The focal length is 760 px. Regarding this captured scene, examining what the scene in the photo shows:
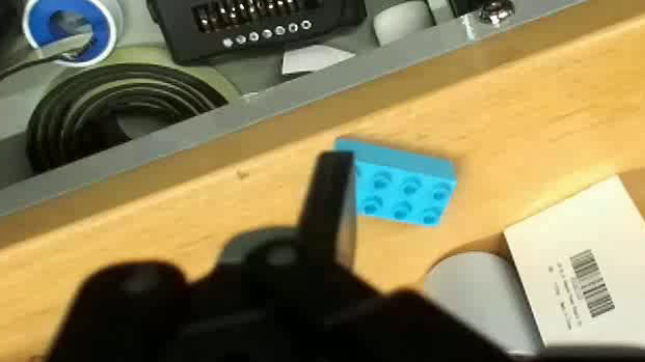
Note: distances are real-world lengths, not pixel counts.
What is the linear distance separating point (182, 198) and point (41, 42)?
0.167m

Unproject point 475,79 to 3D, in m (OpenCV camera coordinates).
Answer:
(0.080, -0.053, 0.389)

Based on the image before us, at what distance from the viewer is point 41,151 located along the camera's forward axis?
556 millimetres

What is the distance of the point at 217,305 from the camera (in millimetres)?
115

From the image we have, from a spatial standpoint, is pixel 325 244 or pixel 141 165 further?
pixel 141 165

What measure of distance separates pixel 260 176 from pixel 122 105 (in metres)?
0.167

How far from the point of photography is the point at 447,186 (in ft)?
1.325

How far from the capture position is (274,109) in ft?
1.495

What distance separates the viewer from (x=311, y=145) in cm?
41.0

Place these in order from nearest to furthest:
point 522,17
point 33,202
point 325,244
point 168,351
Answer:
point 168,351 < point 325,244 < point 522,17 < point 33,202

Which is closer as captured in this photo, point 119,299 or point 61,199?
point 119,299

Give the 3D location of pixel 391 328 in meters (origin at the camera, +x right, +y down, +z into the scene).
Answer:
(0.008, 0.017, 0.091)

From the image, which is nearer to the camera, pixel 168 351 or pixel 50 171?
pixel 168 351

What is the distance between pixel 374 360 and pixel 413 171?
0.315m

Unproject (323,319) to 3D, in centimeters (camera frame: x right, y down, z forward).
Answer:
(0.0, 1.7, 9.7)

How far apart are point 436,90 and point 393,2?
0.424 feet

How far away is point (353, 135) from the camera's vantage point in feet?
1.334

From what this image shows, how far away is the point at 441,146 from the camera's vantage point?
0.409 meters

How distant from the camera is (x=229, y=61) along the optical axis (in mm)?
534

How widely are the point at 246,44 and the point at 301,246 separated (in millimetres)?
411

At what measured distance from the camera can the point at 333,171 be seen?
14.6 centimetres

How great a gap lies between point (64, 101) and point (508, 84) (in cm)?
30.5

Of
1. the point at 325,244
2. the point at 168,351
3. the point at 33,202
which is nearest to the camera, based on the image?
the point at 168,351
